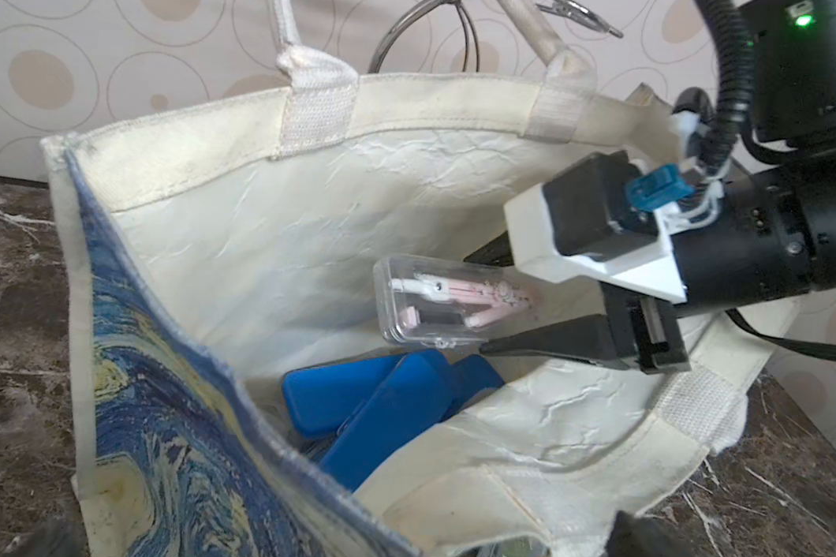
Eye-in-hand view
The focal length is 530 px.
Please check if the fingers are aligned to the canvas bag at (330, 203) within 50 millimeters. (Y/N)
Y.
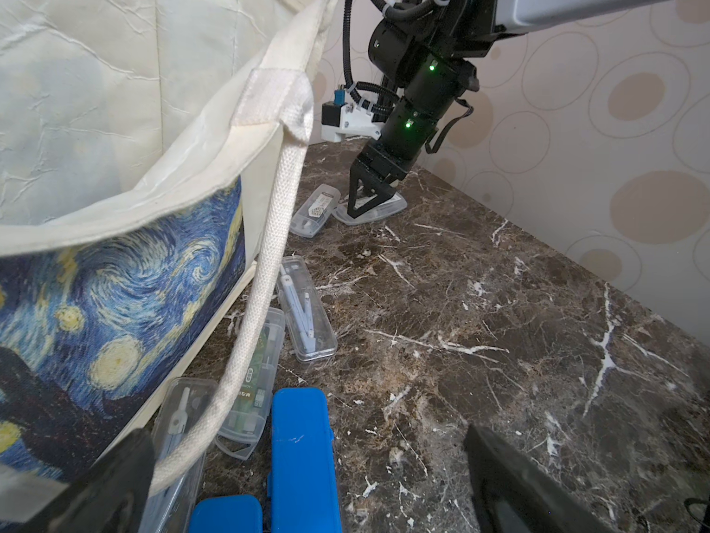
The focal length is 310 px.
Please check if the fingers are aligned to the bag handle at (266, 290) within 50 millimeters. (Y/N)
Y.
